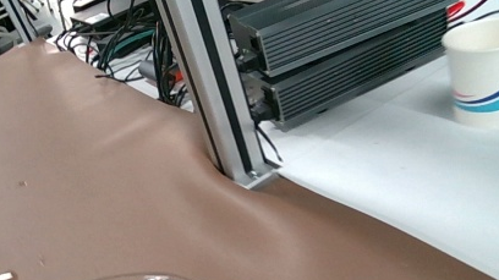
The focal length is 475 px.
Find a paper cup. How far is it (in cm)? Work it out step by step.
Position in the image: (487, 72)
Edges: (486, 19), (486, 126)
Size in the image = 126 − 19 = 107 px
Physical size ≈ 10.2 cm
Distance from the camera = focal length × physical size ÷ size in the image = 475 × 10.2 ÷ 107 = 45.3 cm
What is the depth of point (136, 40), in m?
1.040
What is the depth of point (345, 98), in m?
0.571
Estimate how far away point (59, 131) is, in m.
0.765
